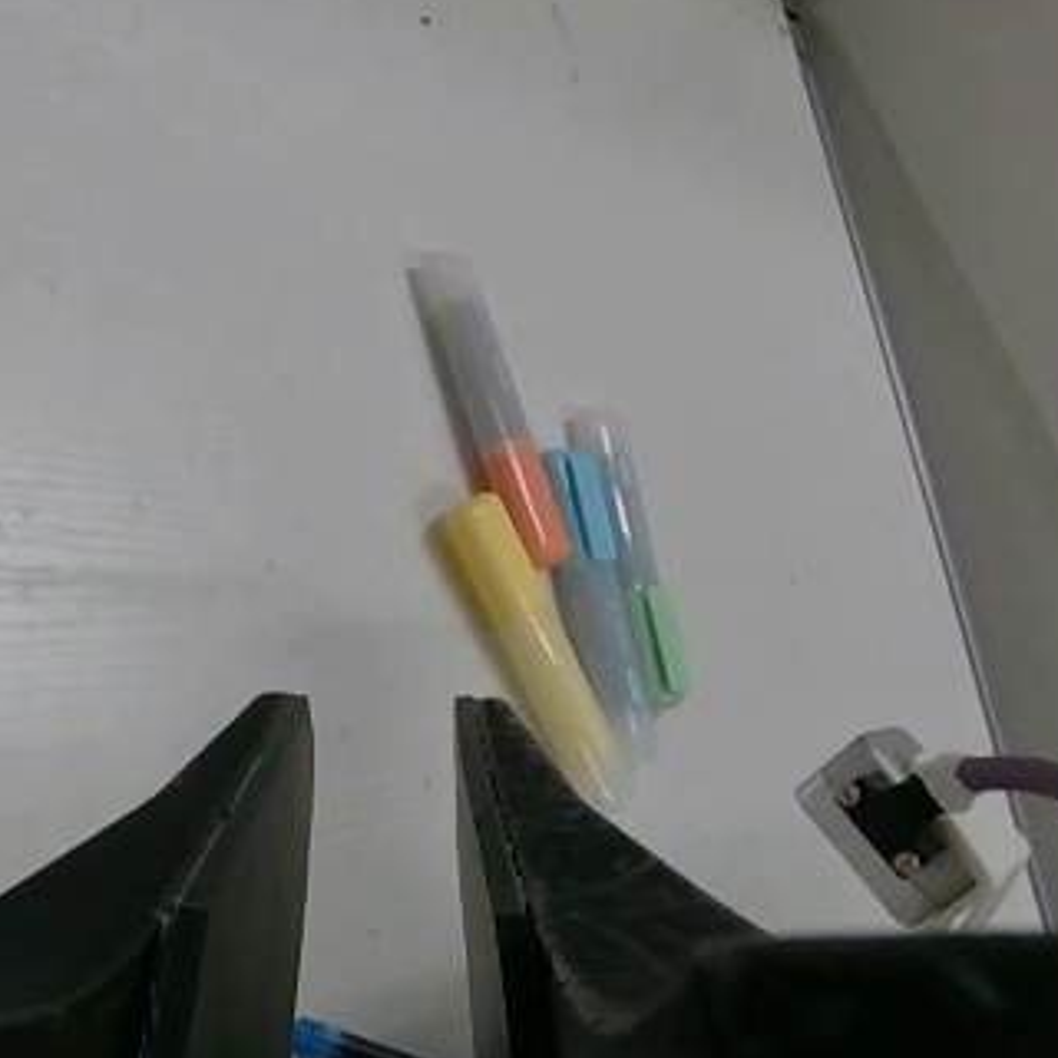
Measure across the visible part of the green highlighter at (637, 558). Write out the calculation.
True size ≈ 11.5 cm
Edge pixels: (588, 411), (683, 693)
Apparent size = √((683 - 588)² + (693 - 411)²) = 298 px
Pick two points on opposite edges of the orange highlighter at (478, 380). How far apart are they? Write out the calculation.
True size ≈ 12.0 cm
Edge pixels: (433, 257), (547, 568)
Apparent size = √((547 - 433)² + (568 - 257)²) = 331 px
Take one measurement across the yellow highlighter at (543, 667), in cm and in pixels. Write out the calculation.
True size ≈ 12.0 cm
Edge pixels: (463, 503), (612, 809)
Apparent size = √((612 - 463)² + (809 - 503)²) = 340 px
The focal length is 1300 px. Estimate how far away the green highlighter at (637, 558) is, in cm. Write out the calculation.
Distance = focal length × true size / apparent size = 1300 × 11.5 / 298 = 50.2 cm
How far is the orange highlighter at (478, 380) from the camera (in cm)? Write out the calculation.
Distance = focal length × true size / apparent size = 1300 × 12.0 / 331 = 47.1 cm
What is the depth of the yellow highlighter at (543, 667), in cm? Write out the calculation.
Distance = focal length × true size / apparent size = 1300 × 12.0 / 340 = 45.9 cm
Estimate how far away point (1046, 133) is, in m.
0.78
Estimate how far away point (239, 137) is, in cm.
42.0
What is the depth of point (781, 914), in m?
0.51
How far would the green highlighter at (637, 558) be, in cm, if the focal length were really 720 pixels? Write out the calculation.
Distance = focal length × true size / apparent size = 720 × 11.5 / 298 = 27.8 cm
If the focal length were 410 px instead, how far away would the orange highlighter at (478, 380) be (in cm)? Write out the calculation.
Distance = focal length × true size / apparent size = 410 × 12.0 / 331 = 14.9 cm
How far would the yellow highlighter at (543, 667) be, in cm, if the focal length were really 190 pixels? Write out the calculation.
Distance = focal length × true size / apparent size = 190 × 12.0 / 340 = 6.7 cm
